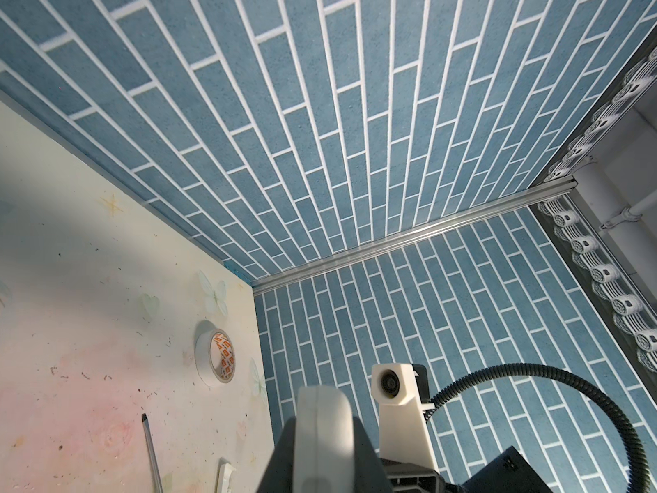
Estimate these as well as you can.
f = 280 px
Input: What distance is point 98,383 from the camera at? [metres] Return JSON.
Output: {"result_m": 0.275}
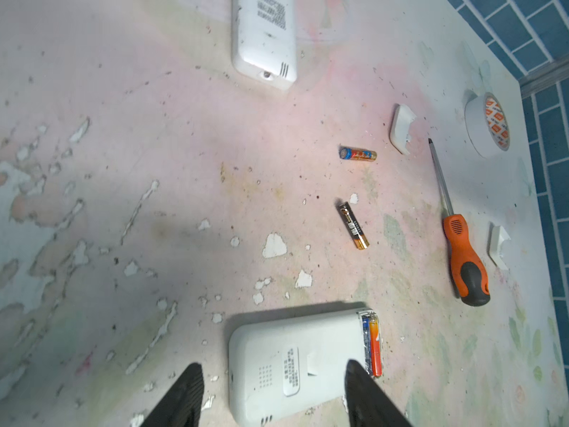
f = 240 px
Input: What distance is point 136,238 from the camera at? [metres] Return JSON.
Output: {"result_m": 0.134}
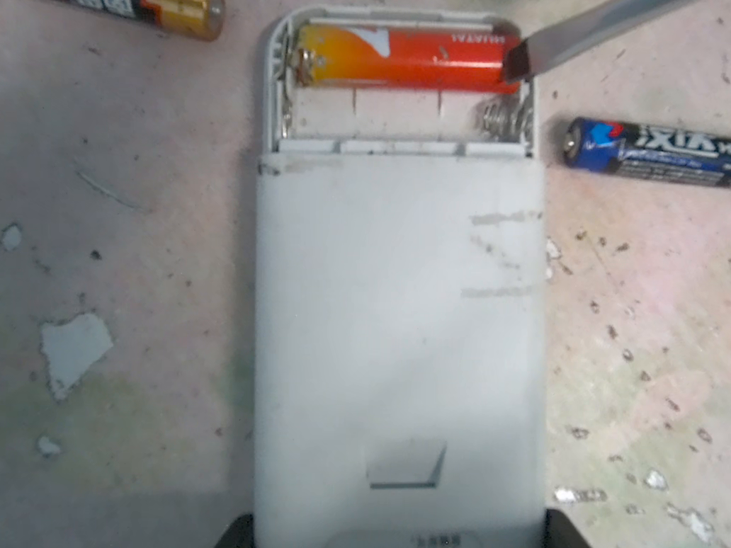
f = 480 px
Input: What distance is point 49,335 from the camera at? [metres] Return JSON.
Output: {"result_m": 0.103}
